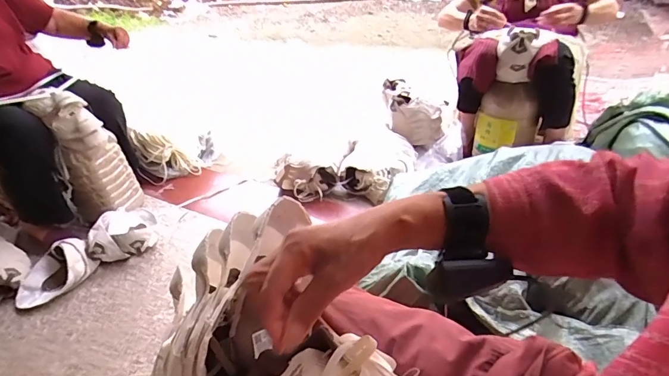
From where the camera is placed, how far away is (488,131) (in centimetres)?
145.3

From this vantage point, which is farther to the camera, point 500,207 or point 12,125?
point 12,125

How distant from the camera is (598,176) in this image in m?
0.320

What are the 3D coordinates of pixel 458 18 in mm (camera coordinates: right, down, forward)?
(530, -723, 1679)

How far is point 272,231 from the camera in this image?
0.417 meters

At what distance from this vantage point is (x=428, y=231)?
33.1 centimetres

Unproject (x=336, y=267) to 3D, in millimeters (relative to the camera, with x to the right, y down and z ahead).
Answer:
(2, 61, 303)

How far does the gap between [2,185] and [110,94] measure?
17.37 inches

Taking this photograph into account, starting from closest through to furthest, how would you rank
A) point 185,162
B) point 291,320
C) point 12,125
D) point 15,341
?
point 291,320, point 15,341, point 12,125, point 185,162

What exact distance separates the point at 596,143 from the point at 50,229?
1.880m

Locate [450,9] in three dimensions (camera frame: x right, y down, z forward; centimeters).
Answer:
(49.5, -76.5, 168.1)

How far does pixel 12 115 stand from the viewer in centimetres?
117.1

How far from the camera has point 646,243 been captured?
0.290m

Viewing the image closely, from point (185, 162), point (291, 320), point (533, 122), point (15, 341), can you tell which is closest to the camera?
point (291, 320)

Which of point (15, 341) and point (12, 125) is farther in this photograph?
point (12, 125)

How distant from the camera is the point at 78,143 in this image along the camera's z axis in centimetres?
117.5

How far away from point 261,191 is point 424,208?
3.927 feet

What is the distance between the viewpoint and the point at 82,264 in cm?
114.0

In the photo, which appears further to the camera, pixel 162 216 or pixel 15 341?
pixel 162 216

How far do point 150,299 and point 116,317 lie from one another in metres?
0.091

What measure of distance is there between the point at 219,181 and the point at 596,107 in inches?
74.52

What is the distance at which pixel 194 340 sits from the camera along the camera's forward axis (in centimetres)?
35.7

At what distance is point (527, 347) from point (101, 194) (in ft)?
4.364
